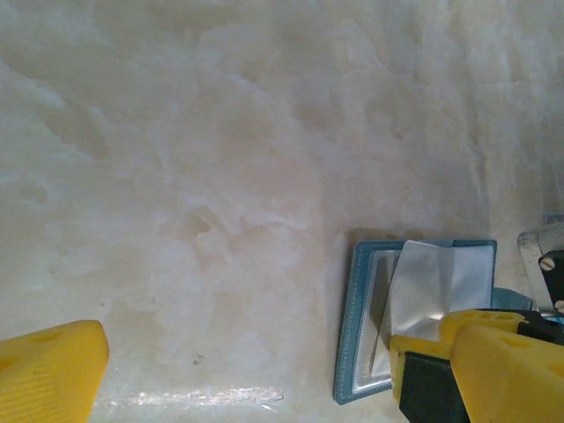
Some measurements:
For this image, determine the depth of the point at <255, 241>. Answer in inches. 7.2 in.
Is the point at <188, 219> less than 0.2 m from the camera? Yes.
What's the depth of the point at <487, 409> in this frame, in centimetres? 7.9 cm.
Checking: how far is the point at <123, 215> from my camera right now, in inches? 5.9 in.
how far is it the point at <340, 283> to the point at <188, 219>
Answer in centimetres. 10.2 cm.
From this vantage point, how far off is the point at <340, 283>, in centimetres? 21.3 cm.
